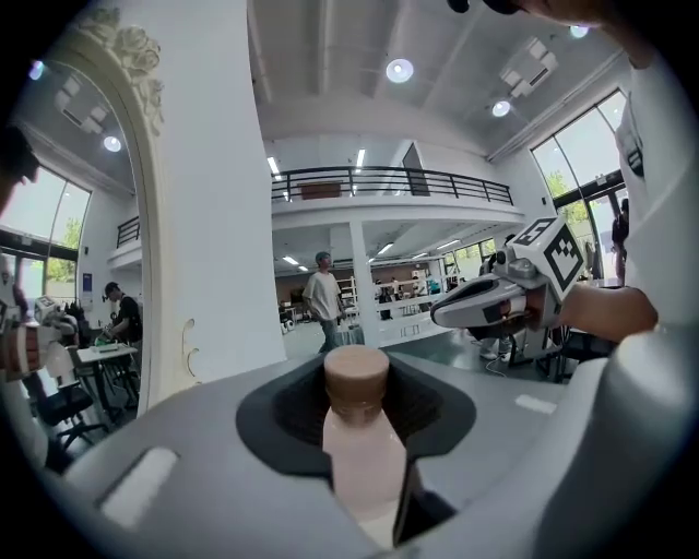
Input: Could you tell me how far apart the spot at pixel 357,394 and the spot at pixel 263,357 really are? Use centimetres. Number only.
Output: 71.9
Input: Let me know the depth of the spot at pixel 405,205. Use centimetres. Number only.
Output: 295.1
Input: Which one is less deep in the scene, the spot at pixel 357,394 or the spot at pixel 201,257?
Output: spot at pixel 357,394
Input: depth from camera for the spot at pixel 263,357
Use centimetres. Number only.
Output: 62.6
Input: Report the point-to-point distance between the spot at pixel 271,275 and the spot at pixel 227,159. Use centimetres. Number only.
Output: 64.6
